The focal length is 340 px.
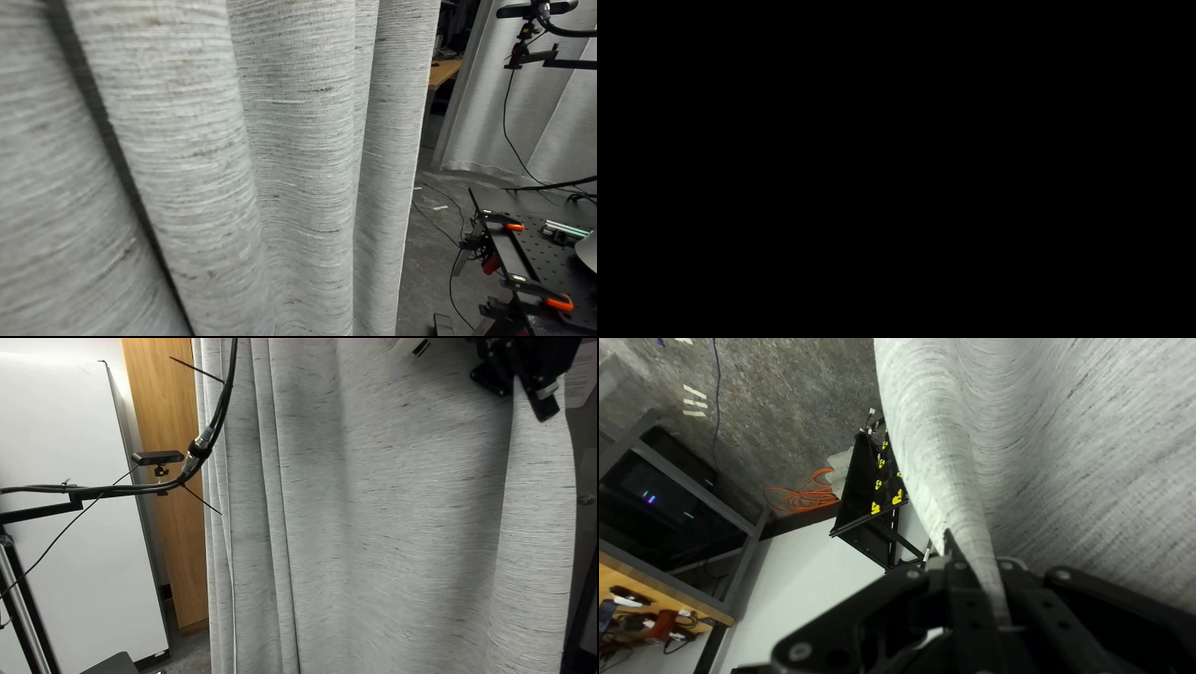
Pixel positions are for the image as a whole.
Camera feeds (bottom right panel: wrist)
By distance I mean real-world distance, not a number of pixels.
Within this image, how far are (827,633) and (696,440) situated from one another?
2389mm

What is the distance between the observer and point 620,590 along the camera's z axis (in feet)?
5.996

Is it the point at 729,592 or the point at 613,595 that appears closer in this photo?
the point at 613,595

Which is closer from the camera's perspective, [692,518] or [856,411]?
[856,411]

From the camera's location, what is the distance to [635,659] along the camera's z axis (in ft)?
7.554

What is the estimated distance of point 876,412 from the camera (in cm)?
176.1

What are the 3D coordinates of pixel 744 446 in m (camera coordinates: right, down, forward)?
(-0.951, -0.368, 2.110)

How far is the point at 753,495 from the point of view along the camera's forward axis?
8.160 ft

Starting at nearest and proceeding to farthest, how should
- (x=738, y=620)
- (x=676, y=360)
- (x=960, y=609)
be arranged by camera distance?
(x=960, y=609) < (x=676, y=360) < (x=738, y=620)

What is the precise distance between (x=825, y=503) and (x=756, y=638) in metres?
0.970

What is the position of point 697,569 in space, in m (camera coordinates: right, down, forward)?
(-1.523, 0.476, 2.583)

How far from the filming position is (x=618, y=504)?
1994mm

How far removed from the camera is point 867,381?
1651 mm

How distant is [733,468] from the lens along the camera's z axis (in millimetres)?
2274

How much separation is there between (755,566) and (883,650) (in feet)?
8.523

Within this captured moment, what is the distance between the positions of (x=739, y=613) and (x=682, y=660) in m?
0.404

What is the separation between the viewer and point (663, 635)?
2.034 meters

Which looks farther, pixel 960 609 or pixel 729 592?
pixel 729 592

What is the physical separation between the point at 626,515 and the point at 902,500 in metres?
1.883

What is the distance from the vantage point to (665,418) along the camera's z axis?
199.0cm

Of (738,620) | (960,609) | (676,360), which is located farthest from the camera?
(738,620)

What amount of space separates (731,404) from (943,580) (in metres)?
2.054

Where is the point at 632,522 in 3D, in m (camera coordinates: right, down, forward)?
(-1.687, 0.095, 2.175)
